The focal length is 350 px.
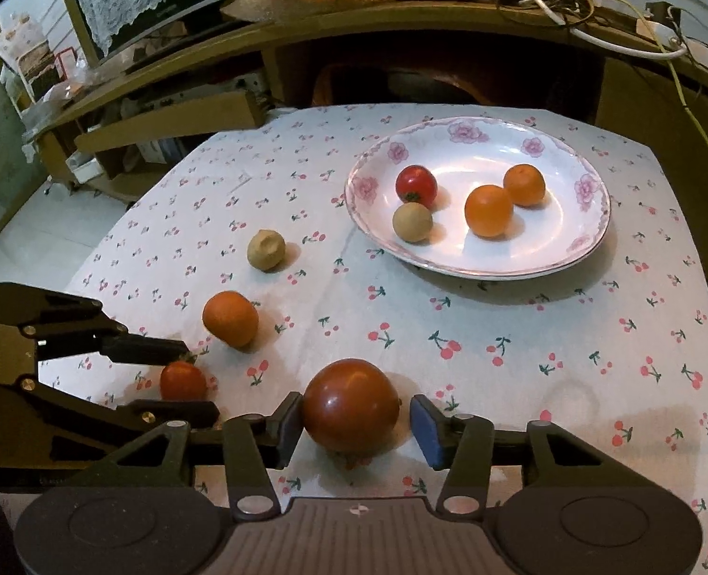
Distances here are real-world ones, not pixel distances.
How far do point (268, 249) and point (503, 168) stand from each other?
18.9 cm

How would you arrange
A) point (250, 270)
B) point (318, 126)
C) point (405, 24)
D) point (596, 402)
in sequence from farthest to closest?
point (318, 126), point (405, 24), point (250, 270), point (596, 402)

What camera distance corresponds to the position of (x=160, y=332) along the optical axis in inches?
8.88

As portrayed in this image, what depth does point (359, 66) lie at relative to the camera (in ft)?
1.33

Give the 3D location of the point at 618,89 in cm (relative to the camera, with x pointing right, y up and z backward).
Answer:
(27.0, 21.5, -24.3)

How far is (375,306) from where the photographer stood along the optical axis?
0.671ft

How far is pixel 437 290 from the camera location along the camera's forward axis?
20.2 cm

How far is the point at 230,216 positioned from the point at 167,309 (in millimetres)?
102

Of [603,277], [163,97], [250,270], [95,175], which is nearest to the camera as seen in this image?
[603,277]

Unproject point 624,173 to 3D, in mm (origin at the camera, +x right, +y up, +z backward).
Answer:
(242, 110, -236)

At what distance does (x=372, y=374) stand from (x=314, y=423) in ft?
0.09

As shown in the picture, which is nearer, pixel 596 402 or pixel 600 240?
pixel 596 402

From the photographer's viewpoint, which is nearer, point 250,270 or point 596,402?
point 596,402

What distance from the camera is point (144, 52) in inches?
31.37

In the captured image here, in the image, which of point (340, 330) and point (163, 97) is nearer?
point (340, 330)

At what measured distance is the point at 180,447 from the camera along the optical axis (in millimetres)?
68

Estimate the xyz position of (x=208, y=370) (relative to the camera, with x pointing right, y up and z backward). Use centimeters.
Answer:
(-9.0, -4.9, -19.8)

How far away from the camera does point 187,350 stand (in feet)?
0.66

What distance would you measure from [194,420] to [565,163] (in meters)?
0.30

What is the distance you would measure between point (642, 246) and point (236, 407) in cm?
28.8

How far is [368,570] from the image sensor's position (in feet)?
0.12

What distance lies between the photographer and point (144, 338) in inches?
7.10

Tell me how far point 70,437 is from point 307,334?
14.0cm
